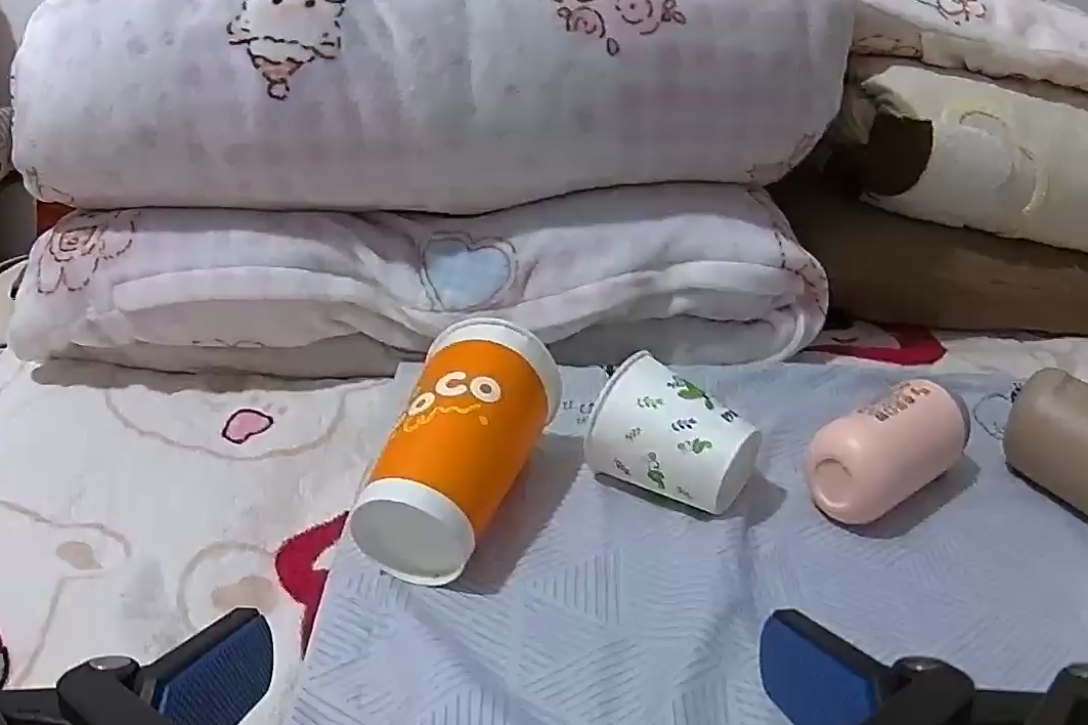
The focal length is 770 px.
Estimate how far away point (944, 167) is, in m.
0.57
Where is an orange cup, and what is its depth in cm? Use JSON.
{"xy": [459, 451], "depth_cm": 37.5}
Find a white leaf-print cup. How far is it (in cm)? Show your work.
Location: (667, 436)
Edge pixels: (639, 489), (704, 390)
Size in the image = sqrt((704 - 639)^2 + (489 - 390)^2) = 118 px
True size ≈ 6.6 cm
Distance = focal length * true size / size in the image = 770 * 6.6 / 118 = 43.1 cm
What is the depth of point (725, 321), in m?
0.56
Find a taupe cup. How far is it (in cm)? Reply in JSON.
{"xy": [1076, 444], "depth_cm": 38.9}
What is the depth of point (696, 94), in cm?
47.0
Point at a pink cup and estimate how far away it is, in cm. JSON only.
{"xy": [887, 444], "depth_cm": 38.5}
